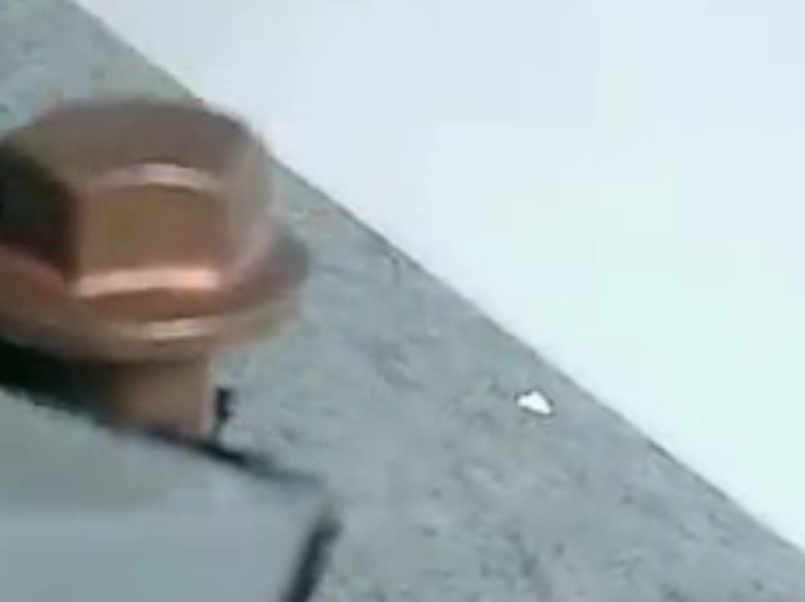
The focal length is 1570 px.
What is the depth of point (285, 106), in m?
0.525
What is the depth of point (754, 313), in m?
0.460
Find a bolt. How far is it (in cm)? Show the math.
Position in the image: (127, 260)
Endpoints: (59, 356), (220, 114)
Span in pixels = √((220 − 59)² + (356 − 114)²) = 291 px
Real span ≈ 1.7 cm
Distance = focal length × real span ÷ span in pixels = 1570 × 1.7 ÷ 291 = 9.2 cm
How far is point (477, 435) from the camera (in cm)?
44.0
